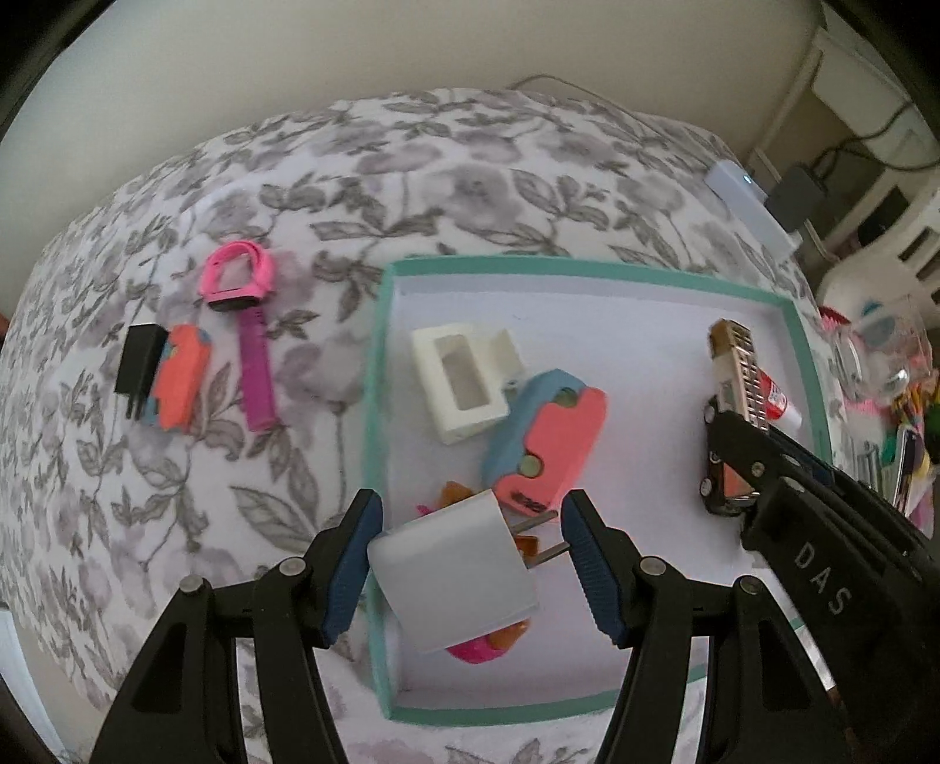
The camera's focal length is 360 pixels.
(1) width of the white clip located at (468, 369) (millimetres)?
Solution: 45 millimetres
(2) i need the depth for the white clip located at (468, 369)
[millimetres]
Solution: 169 millimetres
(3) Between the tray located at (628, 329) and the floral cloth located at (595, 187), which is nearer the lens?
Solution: the tray
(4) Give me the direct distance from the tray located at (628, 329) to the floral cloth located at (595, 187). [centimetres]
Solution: 13.6 centimetres
